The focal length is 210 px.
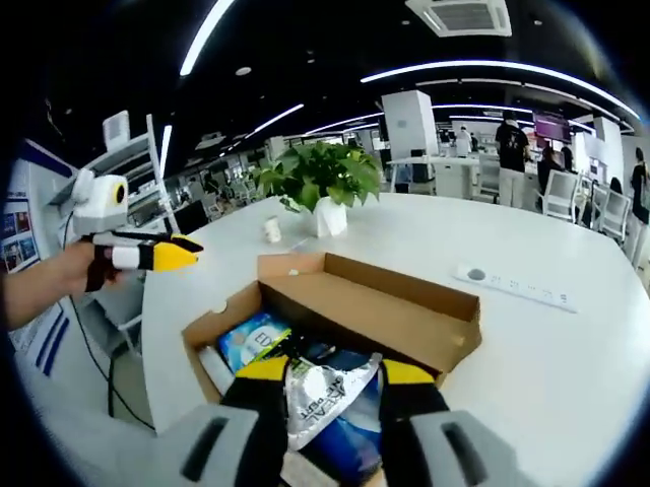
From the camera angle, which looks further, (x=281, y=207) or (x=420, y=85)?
(x=420, y=85)

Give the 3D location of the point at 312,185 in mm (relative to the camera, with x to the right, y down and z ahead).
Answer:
(-53, -185, 504)

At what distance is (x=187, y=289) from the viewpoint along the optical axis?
0.53 m

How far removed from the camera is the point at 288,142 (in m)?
5.97

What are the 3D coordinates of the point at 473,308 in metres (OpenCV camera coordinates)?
(0.190, 0.066, 0.240)

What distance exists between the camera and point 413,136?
4400mm

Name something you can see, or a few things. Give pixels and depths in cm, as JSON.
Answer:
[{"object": "flat white power strip", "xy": [513, 287], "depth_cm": 29.5}, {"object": "silvery foil pouch", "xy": [323, 394], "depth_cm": 16.1}]

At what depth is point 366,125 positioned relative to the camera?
5.37 m

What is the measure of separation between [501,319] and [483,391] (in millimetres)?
134

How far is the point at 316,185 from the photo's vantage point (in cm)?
51.7

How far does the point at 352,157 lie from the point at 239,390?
0.60 metres

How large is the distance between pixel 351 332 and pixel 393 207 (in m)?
0.72

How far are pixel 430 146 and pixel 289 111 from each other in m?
3.65

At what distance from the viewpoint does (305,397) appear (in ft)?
0.53

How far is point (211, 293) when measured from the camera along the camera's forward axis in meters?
0.49

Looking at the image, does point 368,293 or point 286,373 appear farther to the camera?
point 368,293

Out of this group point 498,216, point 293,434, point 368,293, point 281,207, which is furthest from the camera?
point 281,207

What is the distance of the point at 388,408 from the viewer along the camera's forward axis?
2.61 inches
